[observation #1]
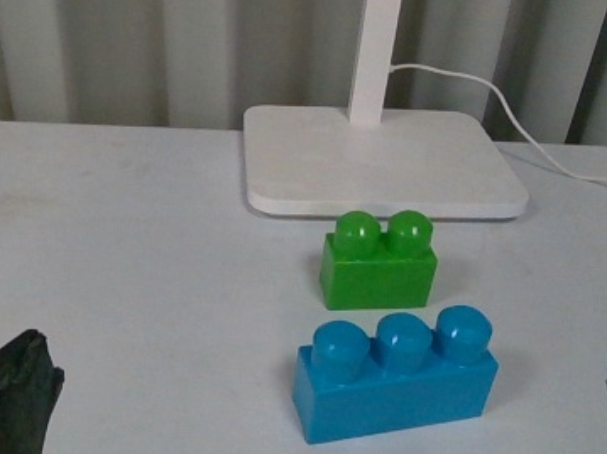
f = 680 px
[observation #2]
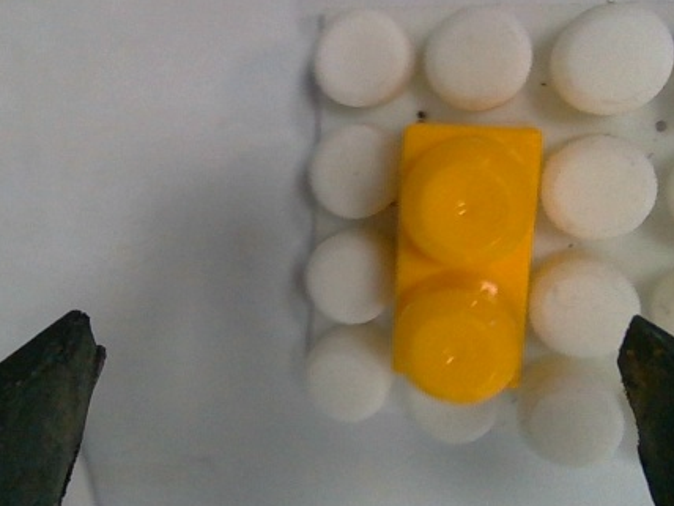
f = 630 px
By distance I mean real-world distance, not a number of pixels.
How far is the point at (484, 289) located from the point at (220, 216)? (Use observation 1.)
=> Roughly 195 mm.
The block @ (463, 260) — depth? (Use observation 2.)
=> Somewhere near 138 mm.
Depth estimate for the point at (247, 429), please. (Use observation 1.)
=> I'd estimate 336 mm.
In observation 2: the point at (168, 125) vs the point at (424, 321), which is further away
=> Looks like the point at (168, 125).
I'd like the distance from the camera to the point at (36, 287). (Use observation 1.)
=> The camera is 418 mm from the point at (36, 287).
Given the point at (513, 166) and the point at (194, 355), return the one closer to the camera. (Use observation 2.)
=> That would be the point at (513, 166).
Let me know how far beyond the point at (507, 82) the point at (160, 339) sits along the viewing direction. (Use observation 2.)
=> Just about 74 mm.
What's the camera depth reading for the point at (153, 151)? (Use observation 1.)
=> It's roughly 583 mm from the lens.
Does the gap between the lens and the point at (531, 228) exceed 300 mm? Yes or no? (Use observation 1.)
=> yes
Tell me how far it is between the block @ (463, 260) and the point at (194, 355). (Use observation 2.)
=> approx 122 mm
